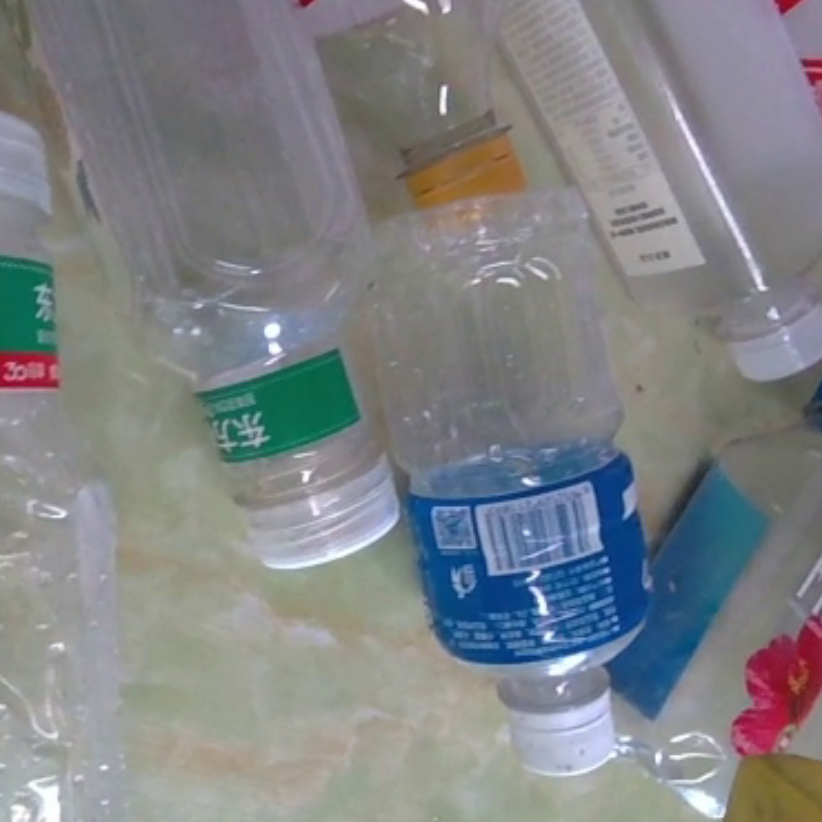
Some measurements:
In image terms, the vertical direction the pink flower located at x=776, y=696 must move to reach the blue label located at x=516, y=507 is up.
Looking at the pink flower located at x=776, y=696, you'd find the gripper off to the left in this shot.
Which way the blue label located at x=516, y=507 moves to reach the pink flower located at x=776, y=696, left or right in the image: right.
